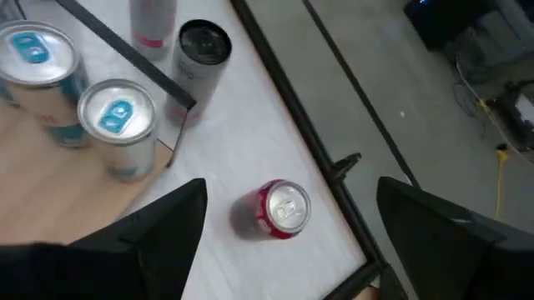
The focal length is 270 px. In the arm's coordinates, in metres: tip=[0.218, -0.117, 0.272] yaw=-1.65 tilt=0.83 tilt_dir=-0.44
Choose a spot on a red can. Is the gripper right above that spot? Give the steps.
Red can: pixel (279, 208)
Going straight down, the gripper lands at: (197, 243)
Error right in the picture ≈ 0.064 m
Error up in the picture ≈ 0.028 m
Picture right, in the arm's axes = (cos(yaw), sin(yaw)) = (cos(-1.65), sin(-1.65)) = (-0.079, -0.997)
Picture up, in the arm's axes = (-sin(yaw), cos(yaw)) = (0.997, -0.079)
Move = error right * picture right + error up * picture up = 0.064 * (-0.079, -0.997) + 0.028 * (0.997, -0.079) = (0.023, -0.066) m
Goal = tip + move = (0.218, -0.117) + (0.023, -0.066) = (0.241, -0.183) m
Distance to move = sqrt(0.023^2 + (-0.066)^2) = 0.070 m
Lined up (within 0.02 m)? 0.070 >= 0.02, so no
